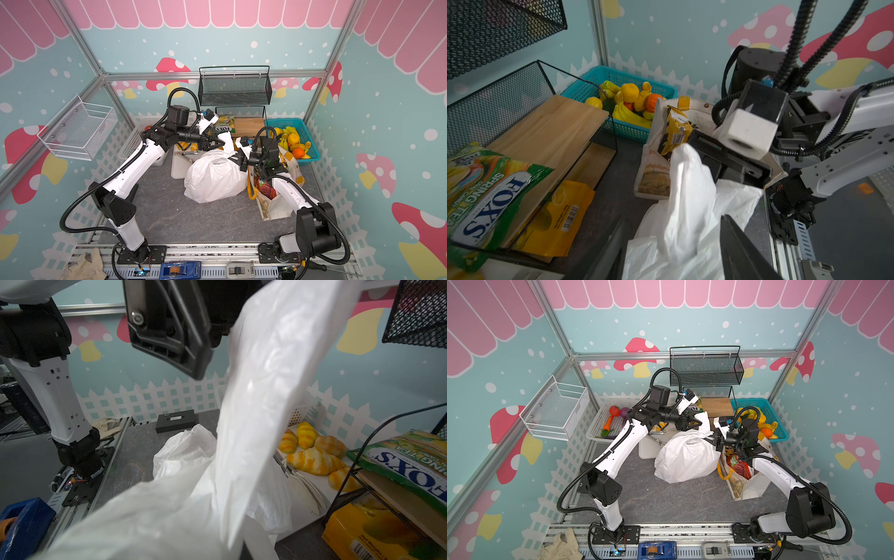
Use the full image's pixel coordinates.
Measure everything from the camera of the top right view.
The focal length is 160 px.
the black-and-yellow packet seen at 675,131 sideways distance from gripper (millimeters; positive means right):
+11
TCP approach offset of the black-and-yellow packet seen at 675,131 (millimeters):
276
